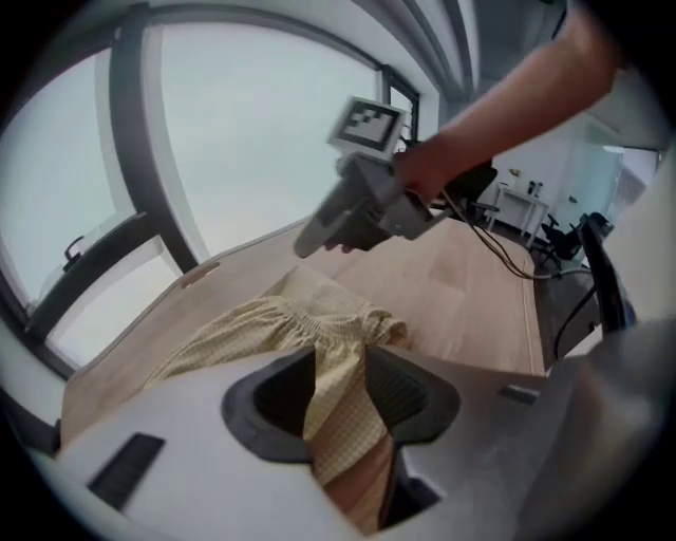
Question: Is the point at (353, 178) nearer to the camera than the point at (216, 203), or the other way round?
Answer: the point at (353, 178)

Question: What's the range from the camera to the point at (399, 265), in cm?
Answer: 31.5 centimeters

Question: distance from camera to the point at (200, 297), in cm?
Answer: 27.7 centimeters

Question: Depth of the point at (429, 323) from the viewer, in cm?
Answer: 20.8 centimeters

Question: If I drew a straight line from the point at (216, 203) to the point at (268, 329), how long would it be, in cm?
Answer: 69.5 centimeters

Question: What's the depth to the point at (268, 329), in cm?
Answer: 20.4 centimeters

Question: How far does the camera sit from the point at (397, 412), in cm?
Answer: 6.1 centimeters

